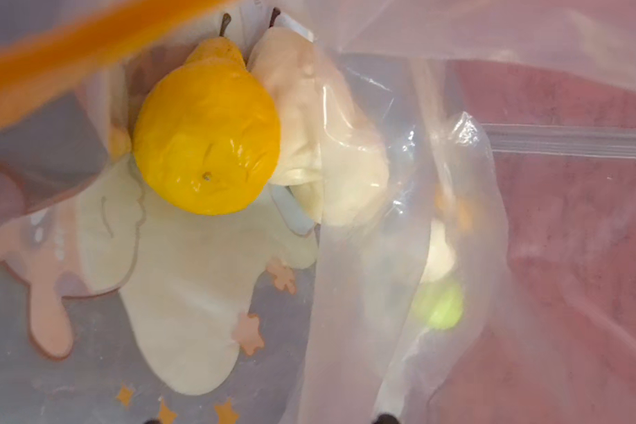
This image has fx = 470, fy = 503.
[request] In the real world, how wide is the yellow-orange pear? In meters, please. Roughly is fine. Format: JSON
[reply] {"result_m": 0.07}
